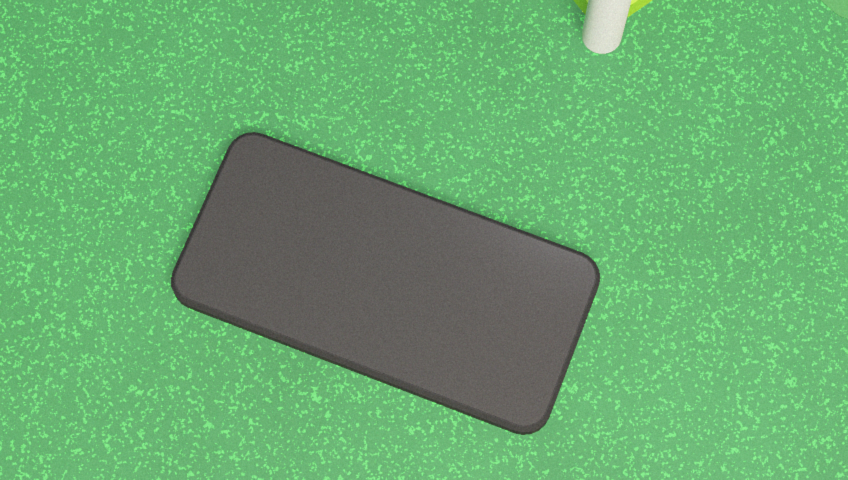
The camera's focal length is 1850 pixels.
Query: What depth does the camera see the phone near <387, 282> at?
Result: 659 millimetres
Query: Please tell me the depth of pixel <550, 379> as seen from the camera.
Result: 649 millimetres
Query: How far from the camera would you say pixel <333, 146> is?
Result: 683 millimetres
Query: Need depth of pixel <10, 233> from the camera.
Result: 673 millimetres
Query: Say the depth of pixel <426, 360>.
Result: 651 millimetres
Query: Could you estimate how far pixel <473, 287> is from the camera?
Result: 659 millimetres
Query: Compute the depth of pixel <333, 254> in camera coordinates.
Result: 662 millimetres
